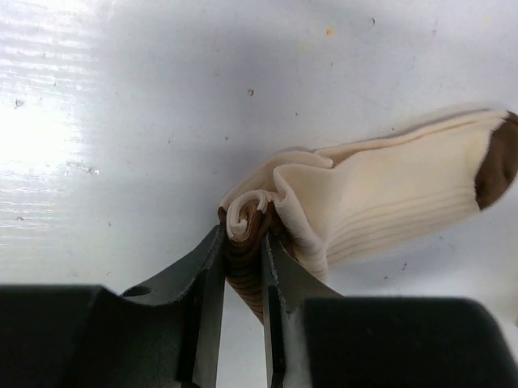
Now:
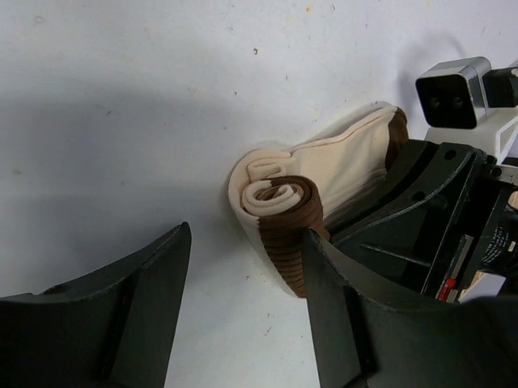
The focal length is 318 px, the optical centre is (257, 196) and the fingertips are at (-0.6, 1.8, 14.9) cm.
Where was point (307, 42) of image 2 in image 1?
[328, 70]
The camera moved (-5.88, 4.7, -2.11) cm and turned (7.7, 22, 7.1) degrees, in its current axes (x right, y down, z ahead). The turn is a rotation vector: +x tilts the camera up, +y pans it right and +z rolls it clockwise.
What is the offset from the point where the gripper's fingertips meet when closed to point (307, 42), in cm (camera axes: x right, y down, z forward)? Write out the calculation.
In image 1: (328, 70)
Lens distortion: small
With the camera's turn undone = (328, 70) rotated by (-7.7, -22, -7.1) degrees = (191, 118)
Parallax in x = 191 - 307 = -116 px
Pixels from centre = 191 - 257 = -66 px
Depth = (focal length × move right - pixels from centre × move ahead) / parallax = (318 × (-5.88) - (-66) × (-2.11)) / (-116) = (-1869.84 - 139.26) / (-116) = -2009.1 / (-116) = 17.3 cm
Right of the camera = (x - centre x) × depth / focal length = (307 - 257) × 17.3 / 318 = 2.7 cm
Down from the camera = (y - centre y) × depth / focal length = (42 - 196) × 17.3 / 318 = -8.4 cm
Offset = (right, down, depth) - fingertips = (2.7, -8.4, 17.3) - (-0.6, 1.8, 14.9) = (3.3, -10.2, 2.4) cm
Between the fingers? no
